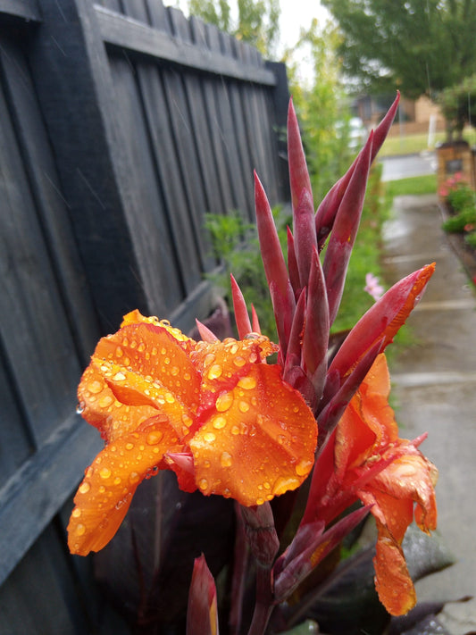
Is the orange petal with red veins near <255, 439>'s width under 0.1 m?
yep
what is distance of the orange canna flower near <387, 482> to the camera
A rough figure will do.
It's about 36 cm away.
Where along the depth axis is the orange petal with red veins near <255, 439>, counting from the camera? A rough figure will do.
It's about 34 cm away.
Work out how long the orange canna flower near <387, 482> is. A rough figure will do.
Maybe 12 cm.
